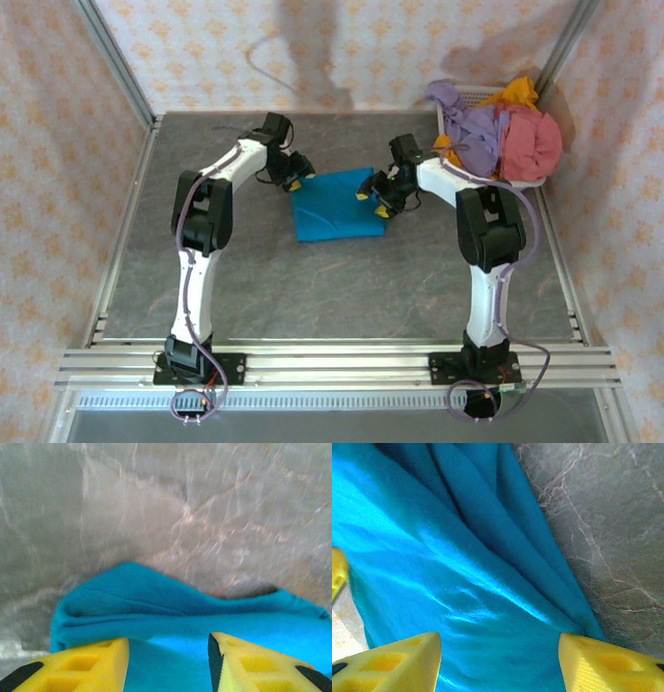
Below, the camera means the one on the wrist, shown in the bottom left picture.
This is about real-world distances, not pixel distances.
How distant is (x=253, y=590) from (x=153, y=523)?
99 millimetres

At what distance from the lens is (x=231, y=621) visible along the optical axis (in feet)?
0.41

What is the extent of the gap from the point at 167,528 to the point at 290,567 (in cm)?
12.5

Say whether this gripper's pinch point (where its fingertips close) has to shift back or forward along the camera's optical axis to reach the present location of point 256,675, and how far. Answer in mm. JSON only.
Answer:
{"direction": "back", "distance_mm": 35}

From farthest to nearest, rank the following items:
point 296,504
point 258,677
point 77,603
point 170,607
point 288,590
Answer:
point 288,590 > point 296,504 > point 170,607 > point 77,603 > point 258,677

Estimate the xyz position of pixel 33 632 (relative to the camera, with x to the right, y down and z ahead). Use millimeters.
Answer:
(-53, 27, 83)

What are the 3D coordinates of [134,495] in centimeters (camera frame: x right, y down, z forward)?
(-1.2, -3.0, 8.4)

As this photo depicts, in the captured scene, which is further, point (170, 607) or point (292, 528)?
point (292, 528)

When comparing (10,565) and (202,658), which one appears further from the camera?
(202,658)

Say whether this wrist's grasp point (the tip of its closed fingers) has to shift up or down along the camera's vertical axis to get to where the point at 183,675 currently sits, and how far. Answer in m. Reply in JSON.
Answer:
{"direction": "down", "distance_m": 0.030}

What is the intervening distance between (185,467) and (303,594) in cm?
17.8

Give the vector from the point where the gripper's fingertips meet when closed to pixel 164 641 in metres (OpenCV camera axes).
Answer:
(-0.001, 0.002, 0.009)

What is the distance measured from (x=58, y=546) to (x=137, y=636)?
51mm

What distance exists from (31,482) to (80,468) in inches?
0.65

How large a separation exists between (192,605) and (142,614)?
0.03m

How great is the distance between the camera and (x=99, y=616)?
8.9 cm

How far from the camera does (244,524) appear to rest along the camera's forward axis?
12.1 cm

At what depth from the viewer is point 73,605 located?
0.275ft

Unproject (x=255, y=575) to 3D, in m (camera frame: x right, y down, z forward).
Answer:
(0.066, 0.006, 0.146)

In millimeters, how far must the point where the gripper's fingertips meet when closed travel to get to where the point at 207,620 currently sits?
32

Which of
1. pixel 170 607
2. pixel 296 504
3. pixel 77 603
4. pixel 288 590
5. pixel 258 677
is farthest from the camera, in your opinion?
pixel 288 590

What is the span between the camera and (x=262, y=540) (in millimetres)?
135

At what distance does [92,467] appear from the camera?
7.3 cm

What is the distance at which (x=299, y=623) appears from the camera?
0.15 m

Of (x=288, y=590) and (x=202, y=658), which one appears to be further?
(x=288, y=590)

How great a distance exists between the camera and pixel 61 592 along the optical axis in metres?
0.08

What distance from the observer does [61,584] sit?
82 millimetres
